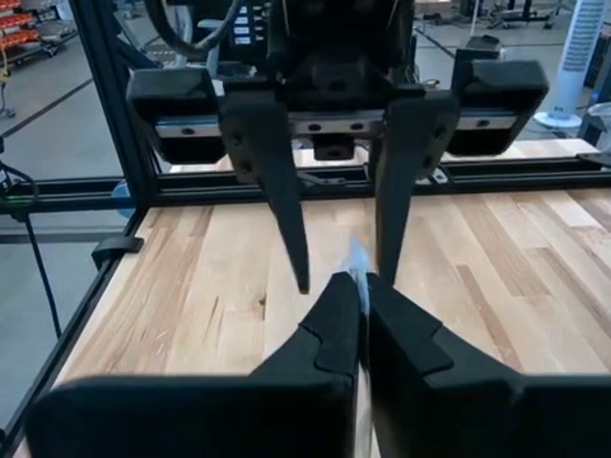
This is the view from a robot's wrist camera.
(1) At what distance from the camera does the spot at (345,372) appear? Tell me briefly.
Solution: Close to 59 mm.
(2) From the camera, how far is the spot at (349,201)? Tell me briefly.
Solution: 608 mm, roughly.
(3) Where along the depth axis is the spot at (513,364), counting from the camera? Tell me briefly.
Solution: Roughly 362 mm from the viewpoint.
(4) Distance of the spot at (513,364) relative to the spot at (345,372)? Tell me briefly.
Solution: 367 mm or so.
(5) I want to know how far the spot at (91,141) is from the camera. Tell me briefly.
Solution: 2612 mm or so.
(6) Compared to the spot at (443,336), how much farther from the lens is the spot at (80,199)? Answer in a sentence.
Solution: The spot at (80,199) is 550 mm farther back.
(7) distance from camera to the spot at (42,318)? Tell me briefly.
Solution: Estimated at 1429 mm.
